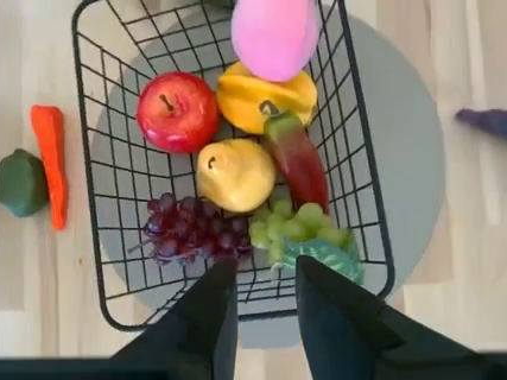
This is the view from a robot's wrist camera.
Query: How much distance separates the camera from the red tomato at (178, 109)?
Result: ~35.8 centimeters
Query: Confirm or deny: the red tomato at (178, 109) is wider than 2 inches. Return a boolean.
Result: true
